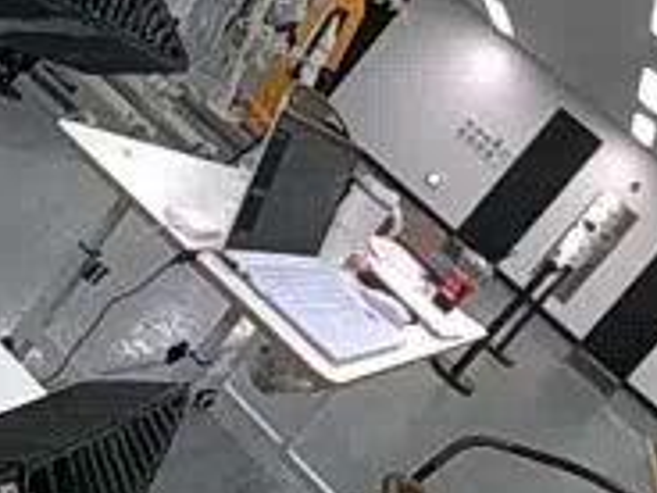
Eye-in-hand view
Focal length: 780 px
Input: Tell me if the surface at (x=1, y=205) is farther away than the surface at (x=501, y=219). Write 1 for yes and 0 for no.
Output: 0
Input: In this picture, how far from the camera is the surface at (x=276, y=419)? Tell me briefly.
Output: 2.58 m or so.
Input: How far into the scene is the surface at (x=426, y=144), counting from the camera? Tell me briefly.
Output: Maybe 8.94 m.
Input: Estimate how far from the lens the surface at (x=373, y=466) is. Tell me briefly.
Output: The camera is 2.84 m from the surface at (x=373, y=466).
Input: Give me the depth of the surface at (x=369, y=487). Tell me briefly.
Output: Around 2.70 m.
